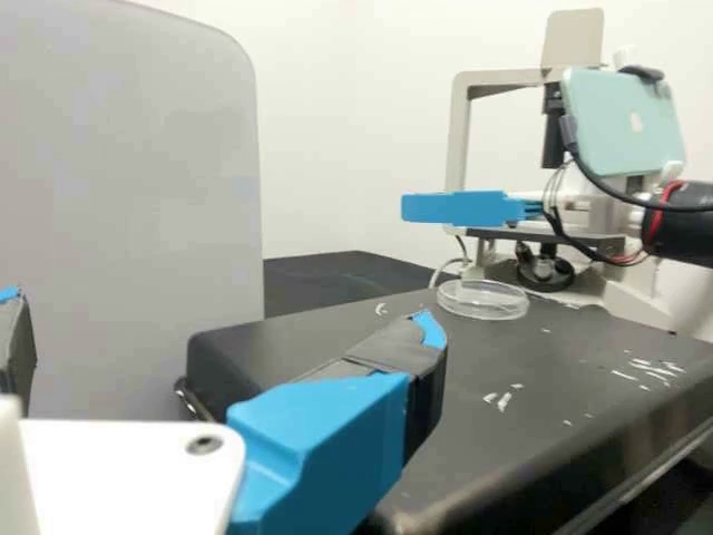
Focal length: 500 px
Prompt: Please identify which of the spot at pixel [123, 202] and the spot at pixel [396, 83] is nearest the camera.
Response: The spot at pixel [123, 202], by the look of it.

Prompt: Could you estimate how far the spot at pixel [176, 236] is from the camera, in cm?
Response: 41.4 cm or so.

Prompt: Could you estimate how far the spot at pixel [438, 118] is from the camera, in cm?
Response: It's roughly 116.2 cm from the lens.

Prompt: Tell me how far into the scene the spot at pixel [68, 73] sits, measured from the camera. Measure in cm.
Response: Maybe 34.3 cm.

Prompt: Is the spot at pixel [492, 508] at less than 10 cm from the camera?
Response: No.

